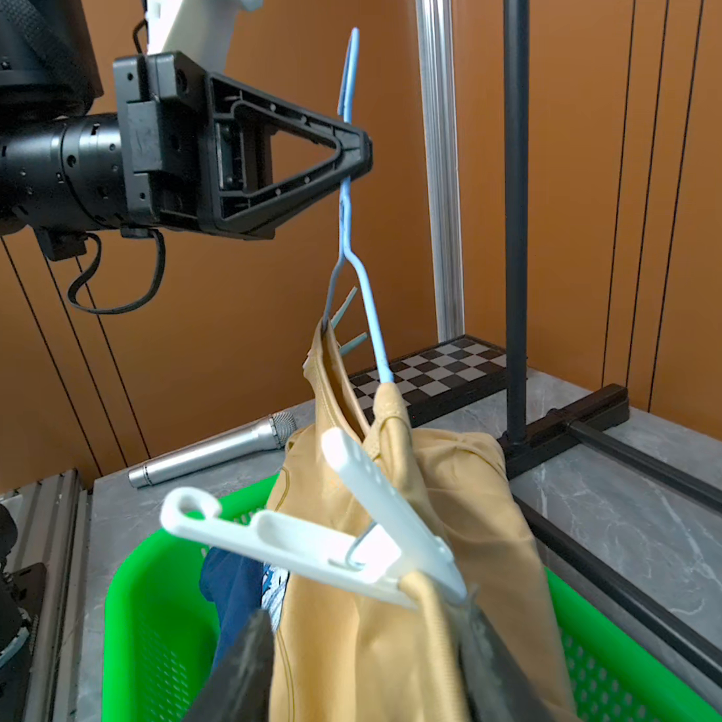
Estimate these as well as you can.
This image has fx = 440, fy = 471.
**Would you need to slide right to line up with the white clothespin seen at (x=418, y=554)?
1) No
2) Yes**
2) Yes

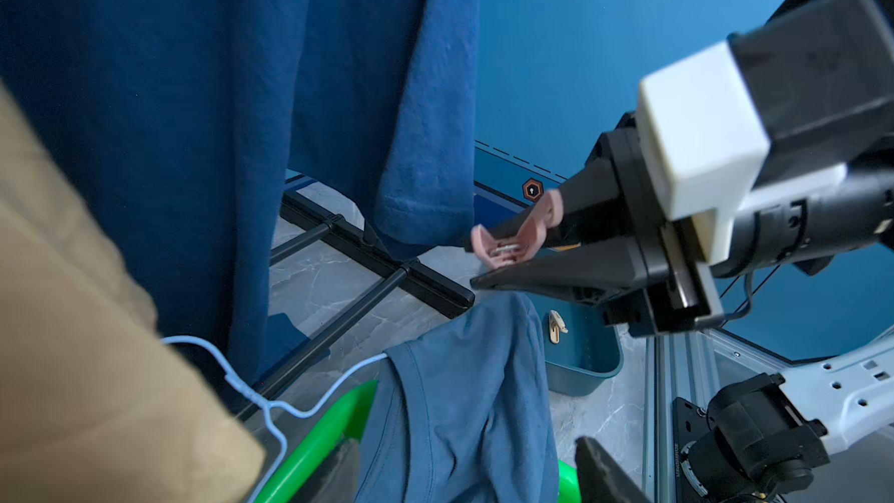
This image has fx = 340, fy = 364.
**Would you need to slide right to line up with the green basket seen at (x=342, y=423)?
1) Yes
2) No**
2) No

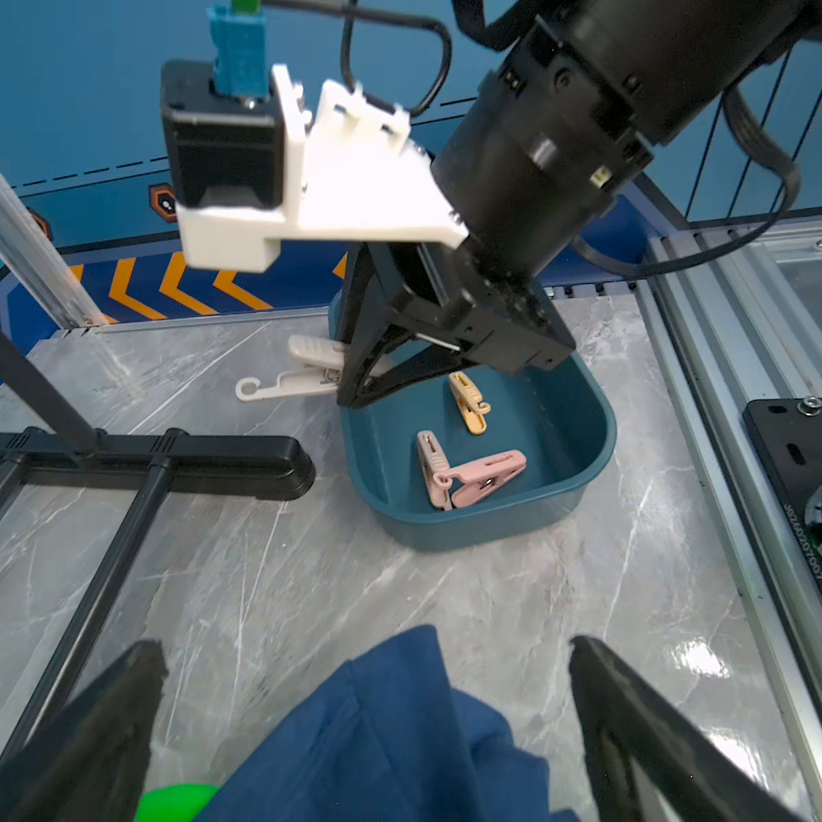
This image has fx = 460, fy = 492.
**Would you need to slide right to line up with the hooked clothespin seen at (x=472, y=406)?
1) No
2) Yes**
2) Yes

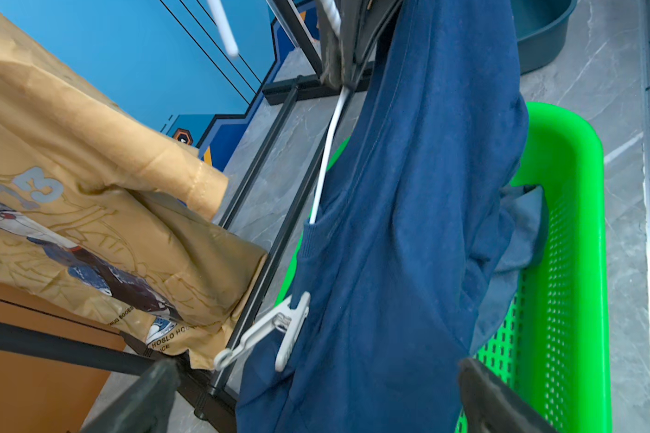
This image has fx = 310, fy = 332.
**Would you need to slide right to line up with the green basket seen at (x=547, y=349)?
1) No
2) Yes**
2) Yes

